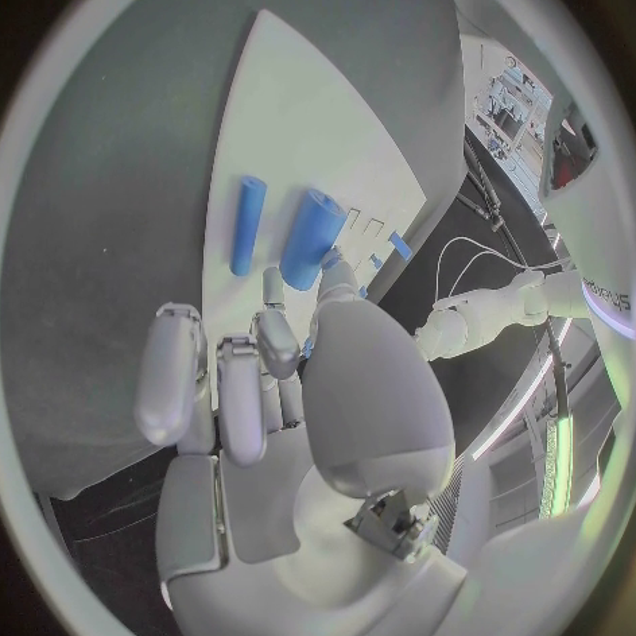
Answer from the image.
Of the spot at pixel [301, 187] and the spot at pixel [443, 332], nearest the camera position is the spot at pixel [301, 187].
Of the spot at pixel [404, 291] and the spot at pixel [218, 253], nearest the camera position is the spot at pixel [218, 253].
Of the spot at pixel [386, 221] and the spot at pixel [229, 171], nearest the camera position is the spot at pixel [229, 171].
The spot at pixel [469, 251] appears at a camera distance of 57.9 centimetres.
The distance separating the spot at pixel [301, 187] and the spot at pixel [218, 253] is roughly 6.5 centimetres.
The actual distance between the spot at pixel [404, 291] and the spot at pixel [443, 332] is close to 50.3 centimetres.
